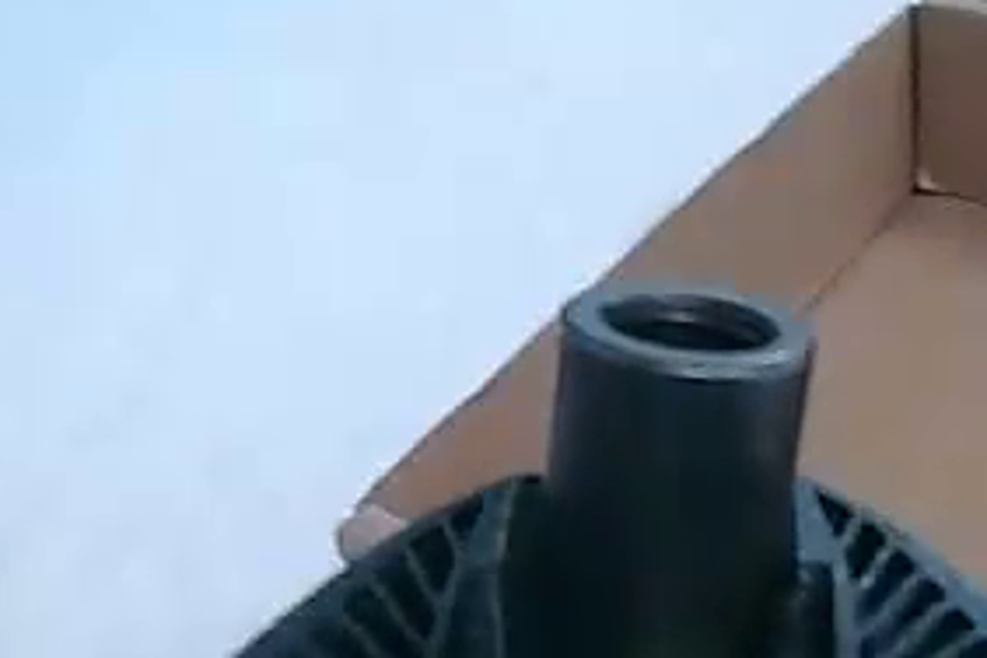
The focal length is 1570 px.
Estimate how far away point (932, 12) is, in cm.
27.5
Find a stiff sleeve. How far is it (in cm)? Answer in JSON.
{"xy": [680, 439], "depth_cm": 11.8}
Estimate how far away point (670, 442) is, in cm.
11.8
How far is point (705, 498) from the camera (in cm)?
12.0
